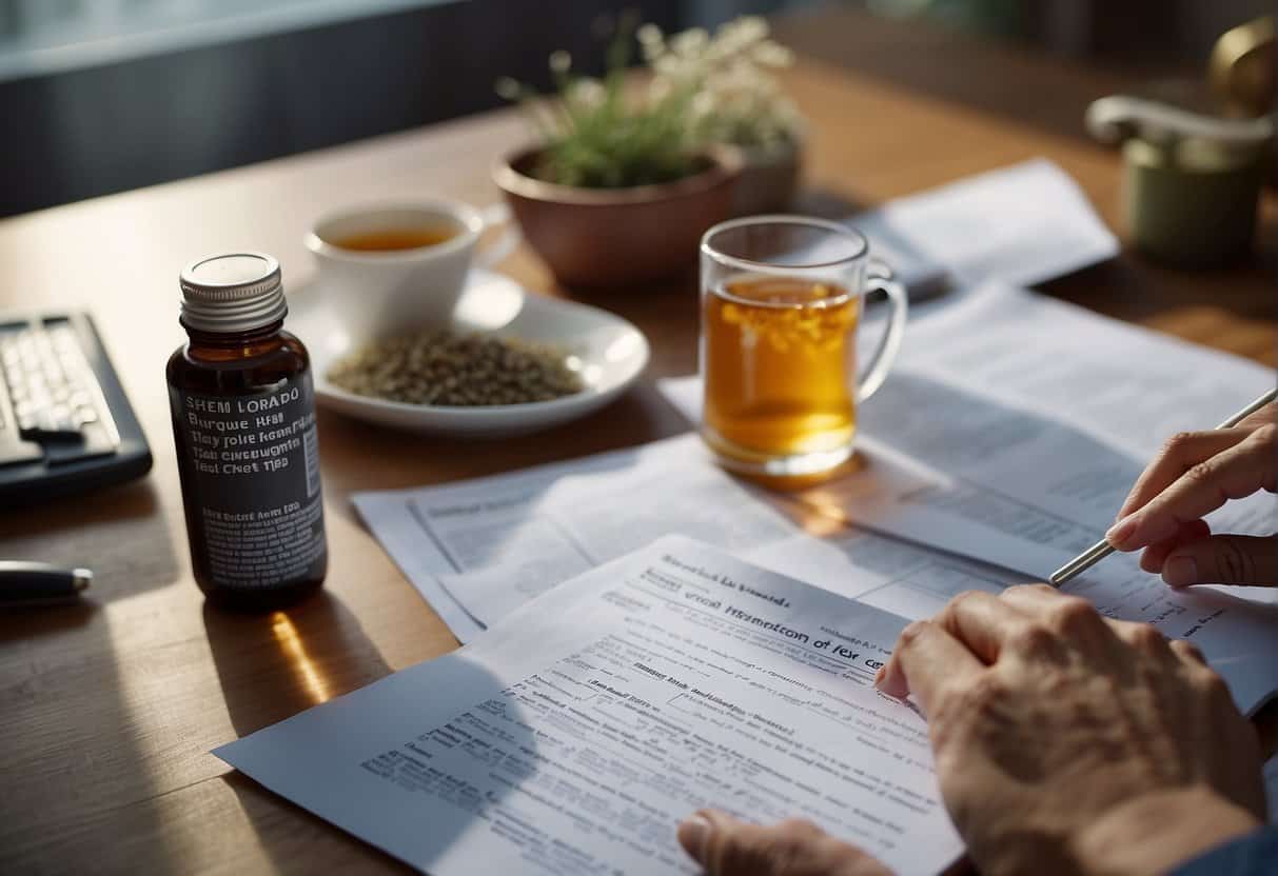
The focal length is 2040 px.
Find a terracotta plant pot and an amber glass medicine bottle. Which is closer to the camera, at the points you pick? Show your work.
Terracotta plant pot: pixel (618, 221), depth ≈ 112.7 cm
Amber glass medicine bottle: pixel (247, 437), depth ≈ 81.6 cm
Depths: 81.6 < 112.7
Answer: amber glass medicine bottle
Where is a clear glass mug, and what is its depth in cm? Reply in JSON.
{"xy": [789, 341], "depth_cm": 94.5}
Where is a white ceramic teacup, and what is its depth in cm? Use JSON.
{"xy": [402, 272], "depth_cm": 103.9}
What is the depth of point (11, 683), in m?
0.828
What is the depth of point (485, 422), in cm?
97.9
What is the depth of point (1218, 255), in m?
1.194
